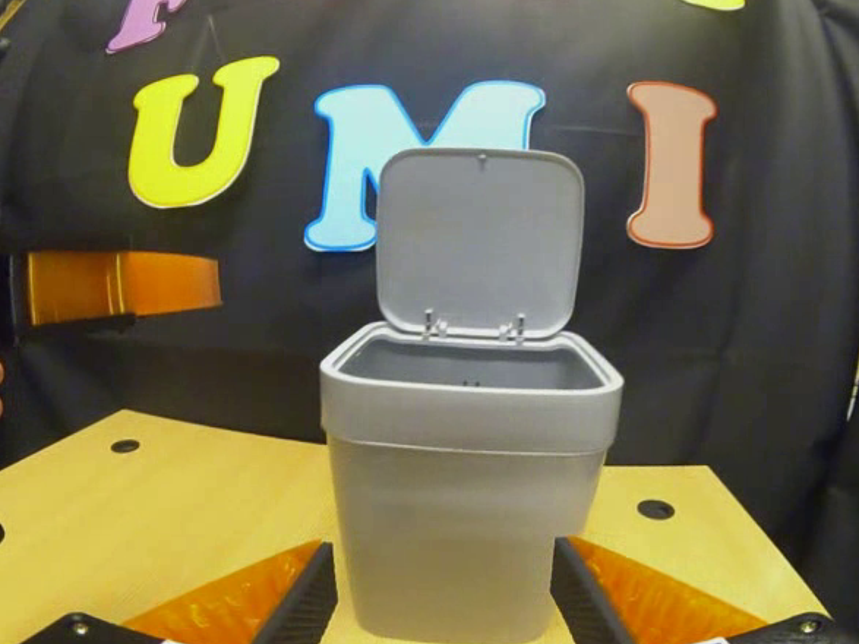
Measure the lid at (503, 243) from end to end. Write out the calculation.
Physical span ≈ 19.2 cm
Edge pixels: (378, 239), (580, 246)
Span in pixels = √((580 − 378)² + (246 − 239)²) = 202 px
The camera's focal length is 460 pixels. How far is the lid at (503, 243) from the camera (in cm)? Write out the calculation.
Depth = focal length × physical span / span in pixels = 460 × 19.2 / 202 = 43.7 cm
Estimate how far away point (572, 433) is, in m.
0.258
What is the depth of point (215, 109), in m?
0.623
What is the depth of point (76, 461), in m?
0.527
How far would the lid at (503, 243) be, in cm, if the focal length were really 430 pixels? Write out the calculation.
Depth = focal length × physical span / span in pixels = 430 × 19.2 / 202 = 40.9 cm
